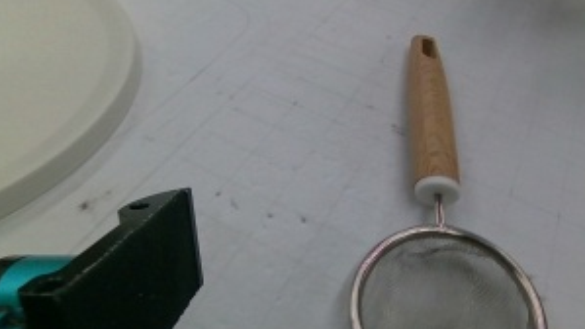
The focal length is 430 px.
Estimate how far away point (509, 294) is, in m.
0.172
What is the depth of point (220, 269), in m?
0.162
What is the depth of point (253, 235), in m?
0.173
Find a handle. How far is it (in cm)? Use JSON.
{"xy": [433, 149], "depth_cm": 18.9}
